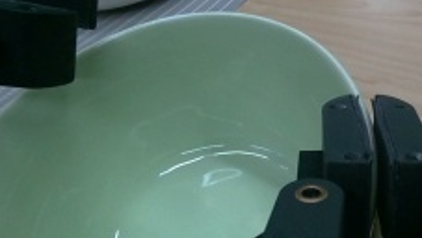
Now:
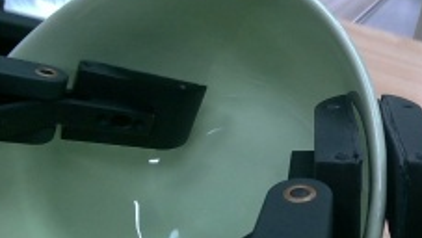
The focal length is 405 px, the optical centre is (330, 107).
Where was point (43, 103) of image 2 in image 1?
moved
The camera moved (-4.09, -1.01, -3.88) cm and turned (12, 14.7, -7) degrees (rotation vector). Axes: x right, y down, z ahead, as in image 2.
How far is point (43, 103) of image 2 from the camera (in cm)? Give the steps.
Match in image 1: it moved, so can't triangulate
Depth ≈ 8.8 cm
